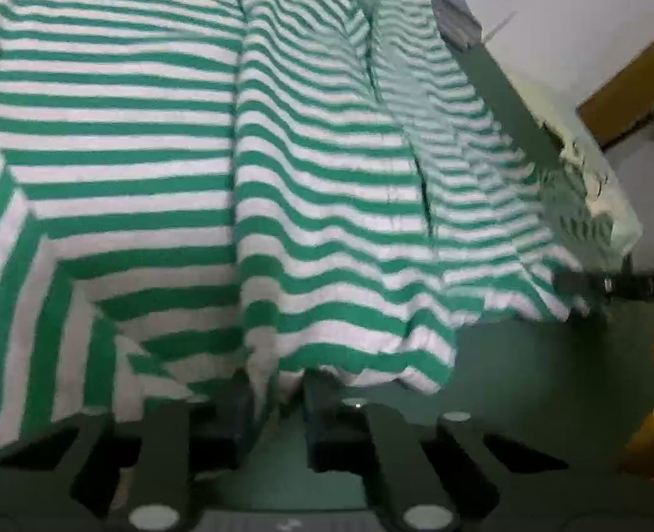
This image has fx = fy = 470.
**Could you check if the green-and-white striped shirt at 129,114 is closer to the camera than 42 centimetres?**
yes

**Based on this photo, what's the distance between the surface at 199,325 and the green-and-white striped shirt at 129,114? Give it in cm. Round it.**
about 12 centimetres

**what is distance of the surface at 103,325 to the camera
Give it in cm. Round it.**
about 16 centimetres

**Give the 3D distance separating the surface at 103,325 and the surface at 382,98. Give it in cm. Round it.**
about 24 centimetres

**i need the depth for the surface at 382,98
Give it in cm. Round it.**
about 31 centimetres

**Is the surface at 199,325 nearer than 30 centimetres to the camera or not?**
yes

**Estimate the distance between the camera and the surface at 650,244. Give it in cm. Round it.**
about 210 centimetres

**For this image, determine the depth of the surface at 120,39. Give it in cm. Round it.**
about 24 centimetres

